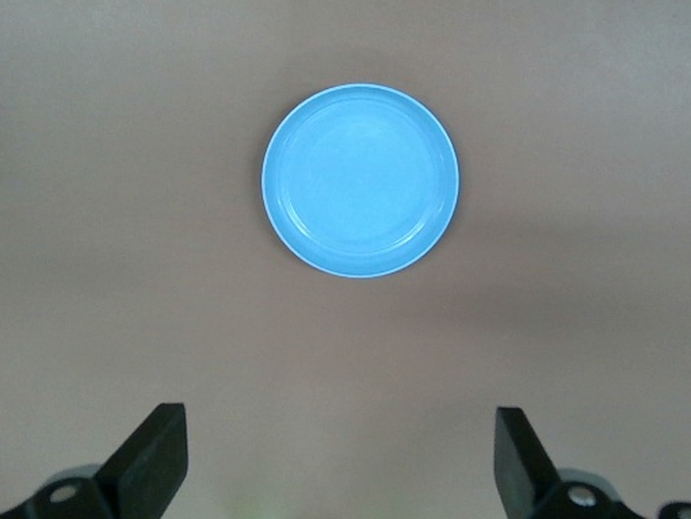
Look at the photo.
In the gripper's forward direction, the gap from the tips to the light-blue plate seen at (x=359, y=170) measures 389 mm.
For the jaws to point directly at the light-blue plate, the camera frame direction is up.
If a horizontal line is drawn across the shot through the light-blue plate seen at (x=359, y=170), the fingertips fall below it.
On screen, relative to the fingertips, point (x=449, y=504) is lower.
